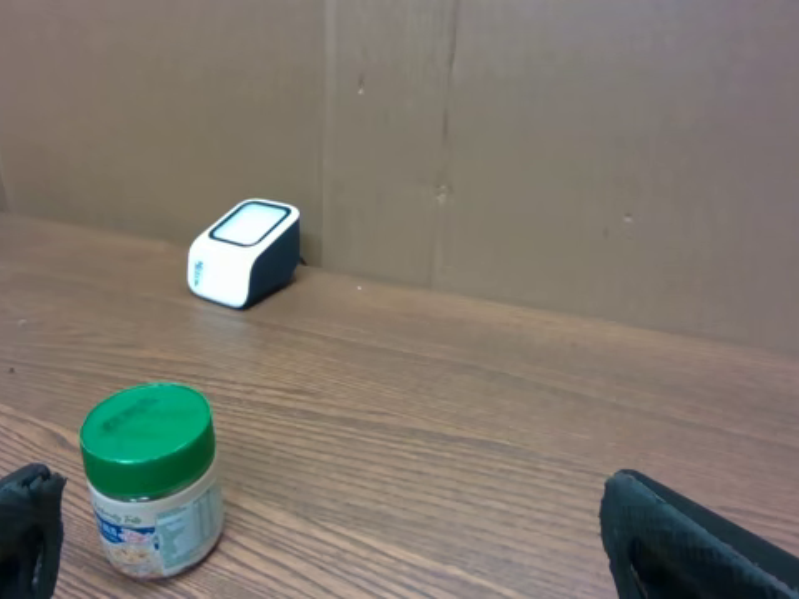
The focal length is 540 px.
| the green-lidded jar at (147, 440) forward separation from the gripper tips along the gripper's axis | 5 inches |
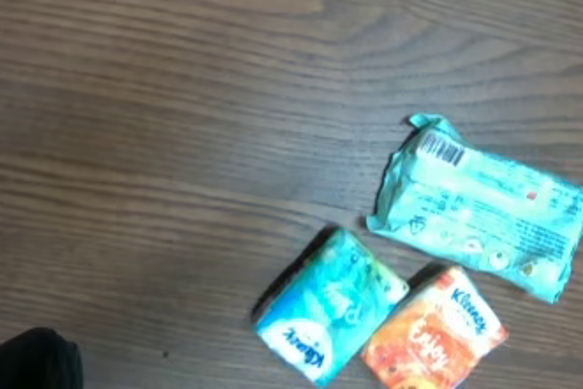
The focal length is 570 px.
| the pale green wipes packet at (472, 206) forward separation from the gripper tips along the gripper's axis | 8 inches |
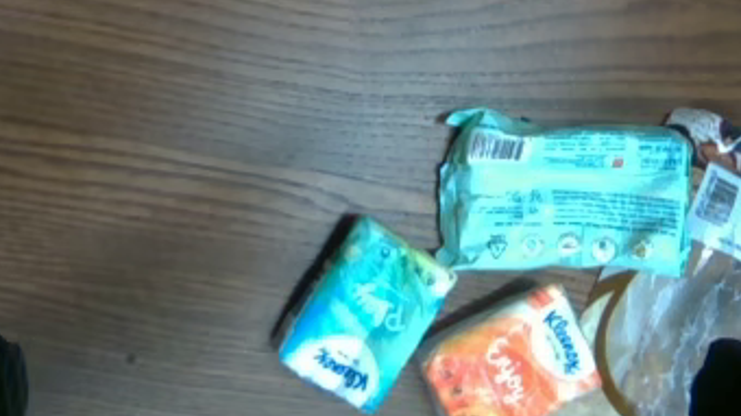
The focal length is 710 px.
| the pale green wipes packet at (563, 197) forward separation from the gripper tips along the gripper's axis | 8 inches |
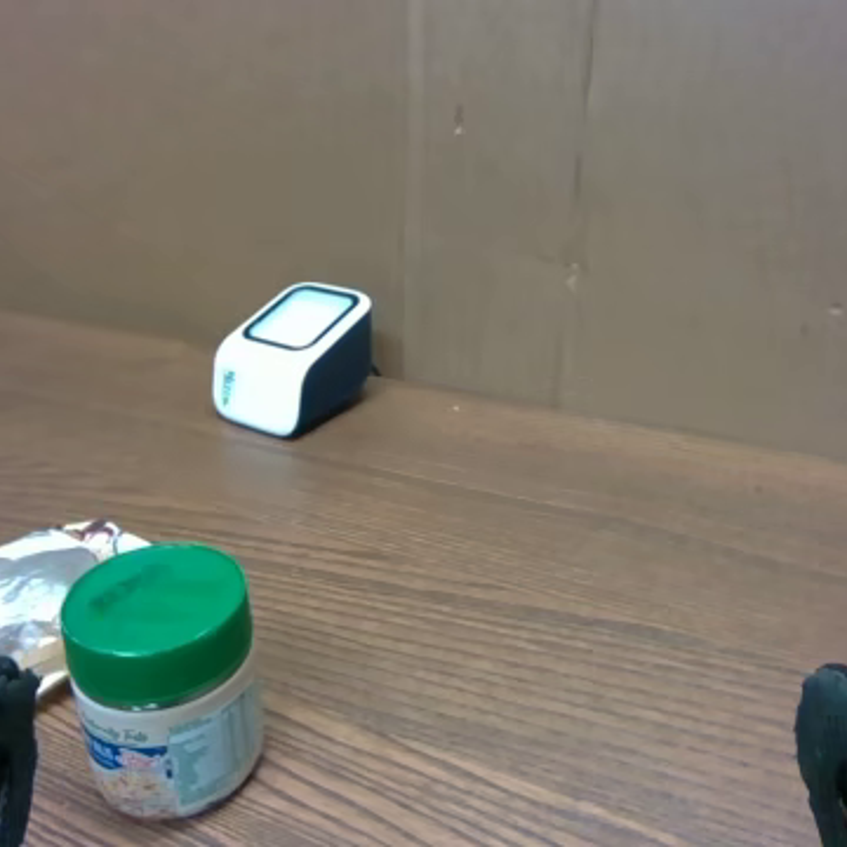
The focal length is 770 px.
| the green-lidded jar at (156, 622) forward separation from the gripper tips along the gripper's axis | 5 inches |
